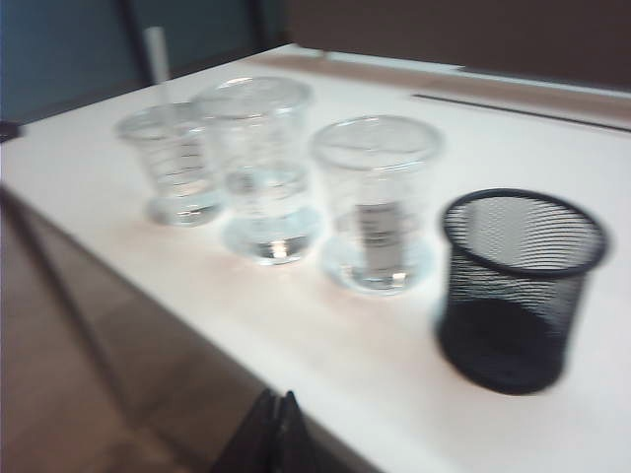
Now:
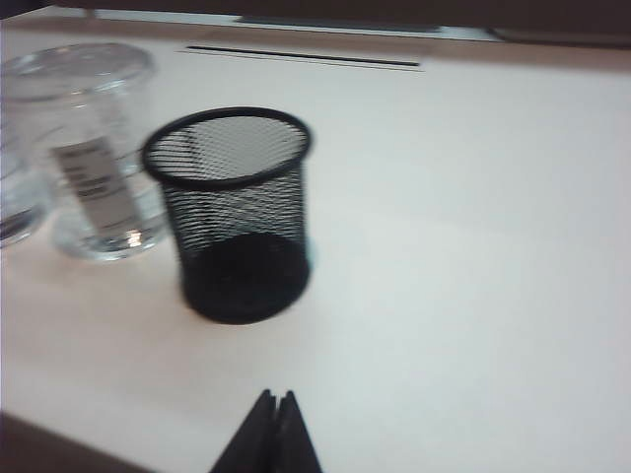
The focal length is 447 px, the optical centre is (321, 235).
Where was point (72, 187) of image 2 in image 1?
[362, 235]
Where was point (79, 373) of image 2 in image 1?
[354, 394]
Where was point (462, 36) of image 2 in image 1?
out of view
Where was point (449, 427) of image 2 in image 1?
out of view
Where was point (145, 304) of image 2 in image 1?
[402, 344]
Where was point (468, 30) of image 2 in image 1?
out of view
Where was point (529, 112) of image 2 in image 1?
out of view
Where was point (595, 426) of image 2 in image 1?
out of view
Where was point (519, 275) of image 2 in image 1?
out of view
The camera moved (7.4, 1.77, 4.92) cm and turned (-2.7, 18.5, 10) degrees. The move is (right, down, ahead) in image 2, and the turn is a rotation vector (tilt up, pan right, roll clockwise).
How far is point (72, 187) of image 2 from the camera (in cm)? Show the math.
Same point in image 1: (362, 235)
Lens distortion: small
With the camera's turn undone = (362, 235) rotated by (2.7, -18.5, -10) degrees = (214, 219)
Parallax in x = 214 − 72 = 142 px
Pixels from centre = 214 − 321 = -107 px
Depth = (focal length × move right − pixels from centre × move ahead) ÷ parallax = (447 × 7.4 − (-107) × 4.92) ÷ 142 = (3307.8 − (-526.44)) ÷ 142 = 3834.24 ÷ 142 = 27.0 cm
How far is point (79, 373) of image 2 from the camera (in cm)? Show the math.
Same point in image 1: (354, 394)
Lens distortion: small
With the camera's turn undone = (354, 394) rotated by (2.7, -18.5, -10) degrees = (235, 378)
Parallax in x = 235 − 79 = 156 px
Pixels from centre = 235 − 321 = -86 px
Depth = (focal length × move right − pixels from centre × move ahead) ÷ parallax = (447 × 7.4 − (-86) × 4.92) ÷ 156 = (3307.8 − (-423.12)) ÷ 156 = 3730.92 ÷ 156 = 23.9 cm
